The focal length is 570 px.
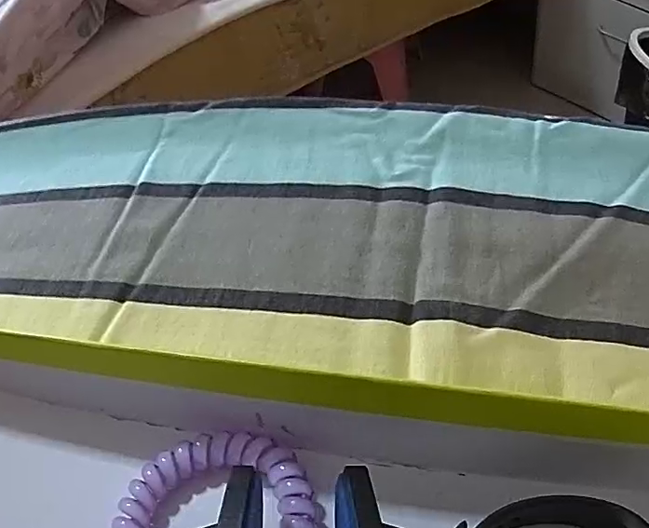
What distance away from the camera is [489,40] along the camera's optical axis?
1.284 meters

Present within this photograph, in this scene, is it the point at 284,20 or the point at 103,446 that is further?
the point at 284,20

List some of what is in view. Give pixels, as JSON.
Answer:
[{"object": "purple spiral hair tie", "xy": [149, 517]}]

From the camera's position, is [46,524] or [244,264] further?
[244,264]

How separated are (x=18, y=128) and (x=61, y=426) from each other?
19.7 cm

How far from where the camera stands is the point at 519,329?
160 mm

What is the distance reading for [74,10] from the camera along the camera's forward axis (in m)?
0.575

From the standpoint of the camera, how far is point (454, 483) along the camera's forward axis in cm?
12.6

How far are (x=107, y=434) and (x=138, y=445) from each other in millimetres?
11

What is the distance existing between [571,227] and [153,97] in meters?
0.614

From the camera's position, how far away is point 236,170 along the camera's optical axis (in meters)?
0.222

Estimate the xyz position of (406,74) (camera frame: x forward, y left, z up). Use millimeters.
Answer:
(1122, -168, 391)

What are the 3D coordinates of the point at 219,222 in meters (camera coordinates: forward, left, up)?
(0.205, 0.038, 0.016)

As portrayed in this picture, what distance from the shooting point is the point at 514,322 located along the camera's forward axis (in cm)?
16.2

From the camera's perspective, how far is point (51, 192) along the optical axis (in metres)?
0.234

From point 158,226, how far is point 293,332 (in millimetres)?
74

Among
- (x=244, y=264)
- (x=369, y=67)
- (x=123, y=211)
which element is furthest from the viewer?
(x=369, y=67)

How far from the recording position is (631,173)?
0.199 metres
